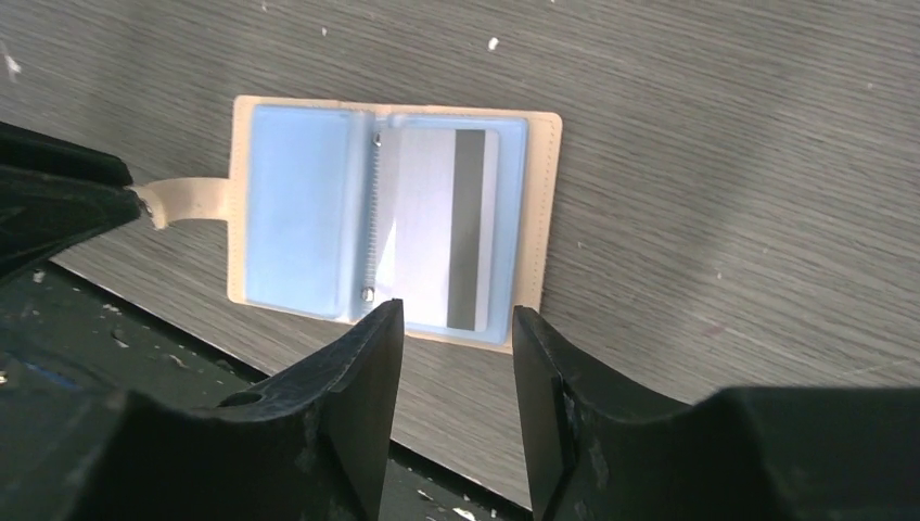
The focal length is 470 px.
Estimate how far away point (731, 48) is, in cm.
17.8
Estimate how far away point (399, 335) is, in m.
0.144
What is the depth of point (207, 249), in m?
0.247
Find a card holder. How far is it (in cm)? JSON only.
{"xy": [381, 201], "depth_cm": 21.7}
